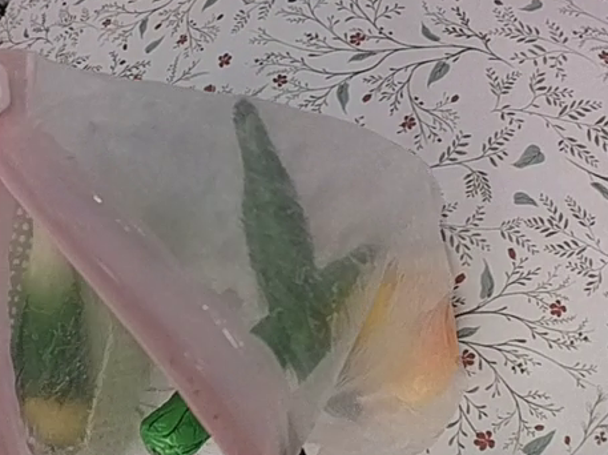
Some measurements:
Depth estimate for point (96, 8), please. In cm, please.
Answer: ~54.5 centimetres
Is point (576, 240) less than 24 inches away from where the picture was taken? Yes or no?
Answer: yes
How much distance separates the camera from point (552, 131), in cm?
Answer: ~36.8 centimetres
